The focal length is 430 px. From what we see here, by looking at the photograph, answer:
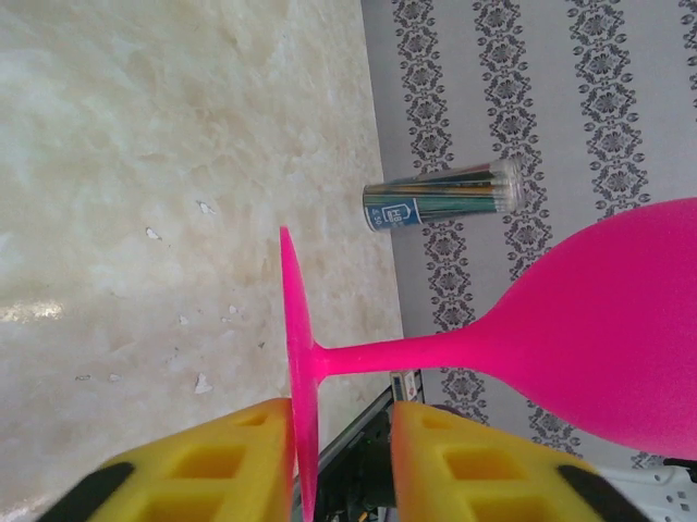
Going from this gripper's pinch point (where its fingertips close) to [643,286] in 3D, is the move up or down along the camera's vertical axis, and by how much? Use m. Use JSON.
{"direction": "up", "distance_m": 0.030}

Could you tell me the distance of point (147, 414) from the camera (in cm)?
22.6

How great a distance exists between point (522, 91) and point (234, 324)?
0.61 metres

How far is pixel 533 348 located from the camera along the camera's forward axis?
97 mm

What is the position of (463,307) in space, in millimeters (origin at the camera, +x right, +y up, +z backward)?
(205, -71, -718)

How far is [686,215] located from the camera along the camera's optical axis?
95 millimetres

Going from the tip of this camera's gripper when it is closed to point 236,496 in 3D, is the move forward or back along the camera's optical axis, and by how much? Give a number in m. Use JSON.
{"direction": "back", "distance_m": 0.037}

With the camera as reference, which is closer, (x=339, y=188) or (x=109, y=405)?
(x=109, y=405)

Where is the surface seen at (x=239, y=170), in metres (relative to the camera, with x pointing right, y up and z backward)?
(-0.079, 0.073, -0.332)

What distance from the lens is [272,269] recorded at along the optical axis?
357mm

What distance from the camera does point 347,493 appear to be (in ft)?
1.39

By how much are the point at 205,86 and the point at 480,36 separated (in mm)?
570

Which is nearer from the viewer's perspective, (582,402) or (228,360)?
(582,402)

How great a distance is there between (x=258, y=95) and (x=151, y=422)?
27.5 centimetres

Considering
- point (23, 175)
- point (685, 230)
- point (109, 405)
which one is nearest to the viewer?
point (685, 230)

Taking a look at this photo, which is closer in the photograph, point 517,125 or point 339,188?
point 339,188

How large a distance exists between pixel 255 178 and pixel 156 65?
11.2 cm

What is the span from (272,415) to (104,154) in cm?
19.9

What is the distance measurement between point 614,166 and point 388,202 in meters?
0.35

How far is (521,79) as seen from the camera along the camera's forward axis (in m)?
0.68

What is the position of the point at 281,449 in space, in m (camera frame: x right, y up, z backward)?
(-0.010, -0.032, -0.074)

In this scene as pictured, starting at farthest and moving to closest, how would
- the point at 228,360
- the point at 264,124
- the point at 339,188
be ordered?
the point at 339,188 > the point at 264,124 > the point at 228,360

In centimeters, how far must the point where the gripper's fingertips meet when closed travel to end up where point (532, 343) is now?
4.6

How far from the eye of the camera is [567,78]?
0.65 metres

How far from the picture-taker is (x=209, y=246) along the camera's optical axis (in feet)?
0.95

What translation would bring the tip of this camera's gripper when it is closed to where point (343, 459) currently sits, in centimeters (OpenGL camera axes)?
(0.1, -15.9, -32.8)

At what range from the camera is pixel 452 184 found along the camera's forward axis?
54.5cm
